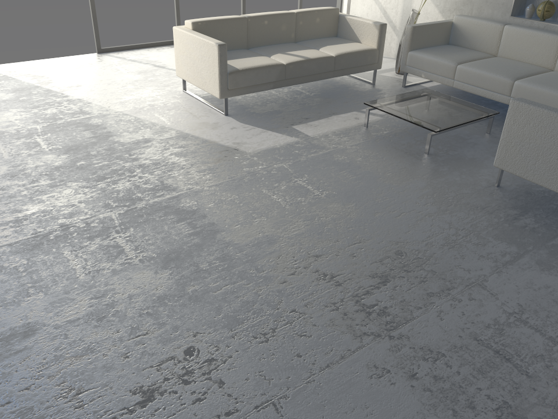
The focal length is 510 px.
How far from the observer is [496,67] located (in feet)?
14.7

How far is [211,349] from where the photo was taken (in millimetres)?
2039

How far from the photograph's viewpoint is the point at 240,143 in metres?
3.82

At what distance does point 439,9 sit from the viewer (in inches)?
218

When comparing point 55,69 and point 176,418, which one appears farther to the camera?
point 55,69

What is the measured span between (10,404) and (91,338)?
1.20ft

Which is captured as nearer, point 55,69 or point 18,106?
point 18,106

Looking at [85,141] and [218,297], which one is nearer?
[218,297]

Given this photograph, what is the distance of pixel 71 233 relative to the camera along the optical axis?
2722mm

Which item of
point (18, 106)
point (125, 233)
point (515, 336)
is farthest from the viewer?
point (18, 106)

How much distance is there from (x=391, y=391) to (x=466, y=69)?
3.48 meters

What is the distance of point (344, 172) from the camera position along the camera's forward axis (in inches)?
136

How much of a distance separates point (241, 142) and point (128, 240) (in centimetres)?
144

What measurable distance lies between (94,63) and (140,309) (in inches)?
164

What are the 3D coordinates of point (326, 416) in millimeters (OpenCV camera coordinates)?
(165, 716, 1787)

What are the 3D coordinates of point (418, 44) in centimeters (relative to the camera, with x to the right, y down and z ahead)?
(136, -161, 502)

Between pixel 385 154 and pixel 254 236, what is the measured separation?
1.43m

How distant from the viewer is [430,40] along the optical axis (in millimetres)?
5104

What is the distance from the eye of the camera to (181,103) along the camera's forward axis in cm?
455

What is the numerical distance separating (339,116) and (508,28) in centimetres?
185

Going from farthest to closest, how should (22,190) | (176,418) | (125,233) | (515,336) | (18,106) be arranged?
(18,106)
(22,190)
(125,233)
(515,336)
(176,418)

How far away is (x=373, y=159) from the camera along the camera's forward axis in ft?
12.0

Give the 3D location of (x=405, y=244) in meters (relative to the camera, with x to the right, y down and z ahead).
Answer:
(0.67, 0.19, 2.72)
